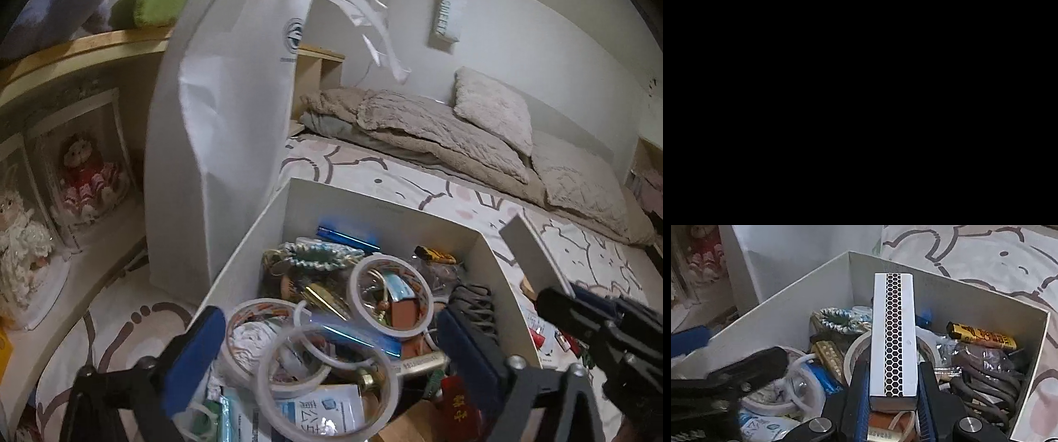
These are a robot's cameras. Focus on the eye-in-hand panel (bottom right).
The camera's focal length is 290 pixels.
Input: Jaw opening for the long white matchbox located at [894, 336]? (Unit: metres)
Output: Roughly 0.019 m
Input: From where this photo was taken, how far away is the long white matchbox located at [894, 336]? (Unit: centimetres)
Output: Roughly 12.1 cm
